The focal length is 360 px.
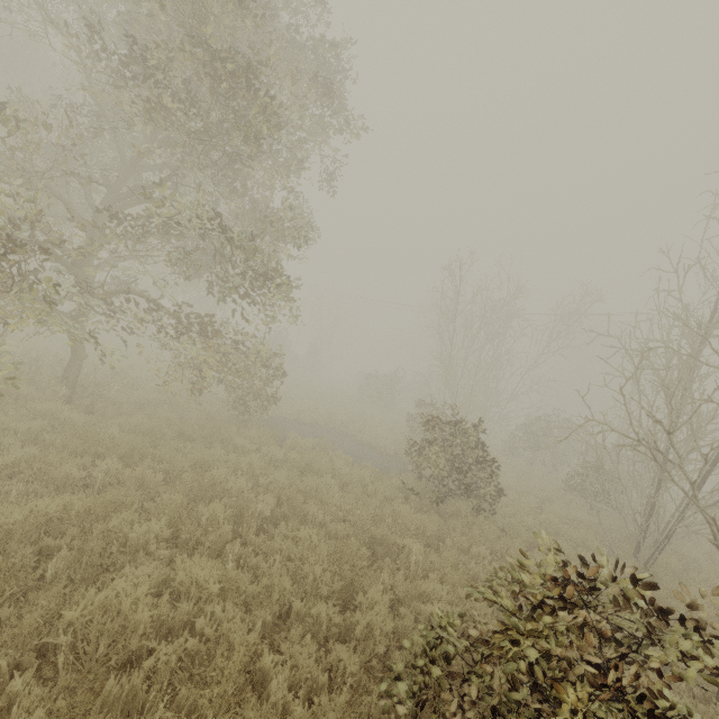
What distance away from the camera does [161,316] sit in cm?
862

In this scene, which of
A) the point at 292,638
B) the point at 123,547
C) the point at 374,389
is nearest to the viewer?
the point at 292,638

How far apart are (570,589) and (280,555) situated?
14.0 ft

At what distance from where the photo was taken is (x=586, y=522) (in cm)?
1137

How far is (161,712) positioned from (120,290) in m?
9.71

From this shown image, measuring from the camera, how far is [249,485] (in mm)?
7109

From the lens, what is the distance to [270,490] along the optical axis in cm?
755

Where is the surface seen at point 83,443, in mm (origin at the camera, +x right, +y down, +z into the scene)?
(-5349, 1623, 6973)

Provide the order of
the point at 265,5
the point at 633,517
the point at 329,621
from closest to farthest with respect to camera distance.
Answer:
the point at 329,621 → the point at 265,5 → the point at 633,517

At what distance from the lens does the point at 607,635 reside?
8.21ft

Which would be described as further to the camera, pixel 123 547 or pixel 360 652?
pixel 123 547

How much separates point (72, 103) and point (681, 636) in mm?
14120

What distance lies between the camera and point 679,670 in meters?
2.45

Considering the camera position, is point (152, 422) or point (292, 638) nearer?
point (292, 638)

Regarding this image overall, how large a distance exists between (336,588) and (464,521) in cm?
473

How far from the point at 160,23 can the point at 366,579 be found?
10.9 m

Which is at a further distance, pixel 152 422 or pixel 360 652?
pixel 152 422

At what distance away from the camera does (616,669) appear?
2.29m

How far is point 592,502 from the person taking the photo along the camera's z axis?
928cm

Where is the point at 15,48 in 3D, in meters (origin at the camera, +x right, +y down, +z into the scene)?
(-15.24, -13.75, 15.91)

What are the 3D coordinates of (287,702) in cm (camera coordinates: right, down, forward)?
(-66, 315, 330)

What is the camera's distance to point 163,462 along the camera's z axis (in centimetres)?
702

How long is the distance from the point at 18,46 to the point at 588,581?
2733 cm
